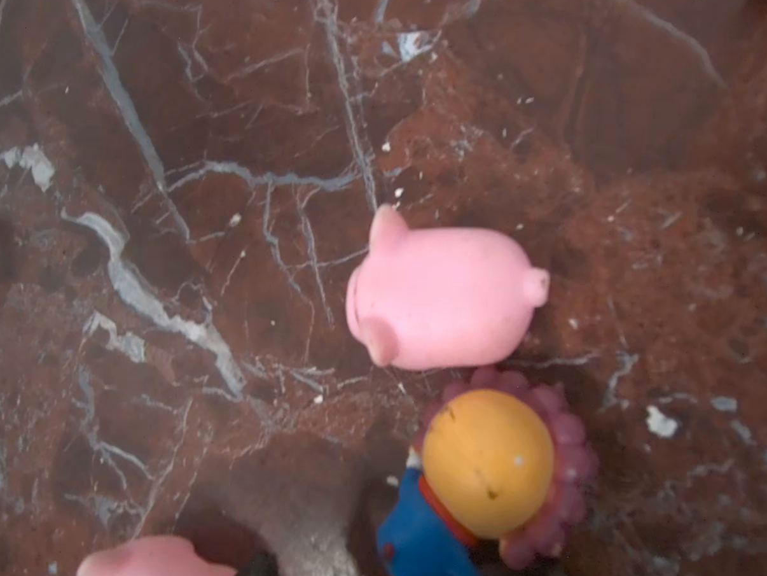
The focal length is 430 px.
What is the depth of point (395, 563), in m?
0.090
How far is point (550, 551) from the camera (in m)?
0.087
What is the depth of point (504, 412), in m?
0.086
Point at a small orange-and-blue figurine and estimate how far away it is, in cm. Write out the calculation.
Pixel: (503, 461)
Opposite edges: (408, 456), (568, 527)
Size in the image = sqrt((568 - 408)^2 + (527 - 456)^2) = 175 px
Actual size ≈ 3.6 cm
Distance from the camera = focal length * actual size / size in the image = 430 * 3.6 / 175 = 8.8 cm
